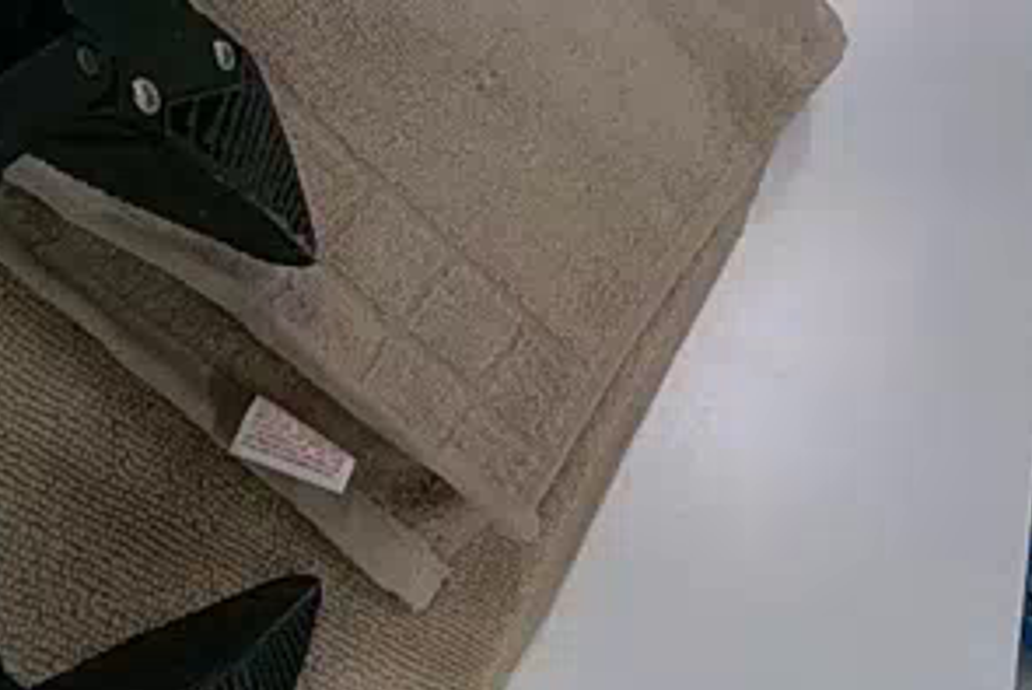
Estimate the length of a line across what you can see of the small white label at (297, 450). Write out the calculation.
Real size ≈ 2.7 cm
Edges: (242, 423), (348, 476)
Apparent size = √((348 − 242)² + (476 − 423)²) = 119 px
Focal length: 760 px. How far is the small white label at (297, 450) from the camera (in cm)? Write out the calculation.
Distance = focal length × real size / apparent size = 760 × 2.7 / 119 = 17.2 cm
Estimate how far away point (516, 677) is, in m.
0.227
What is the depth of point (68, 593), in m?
0.161
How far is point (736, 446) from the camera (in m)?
0.291
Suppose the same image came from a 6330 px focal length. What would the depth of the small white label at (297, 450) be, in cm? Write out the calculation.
Distance = focal length × real size / apparent size = 6330 × 2.7 / 119 = 143.6 cm
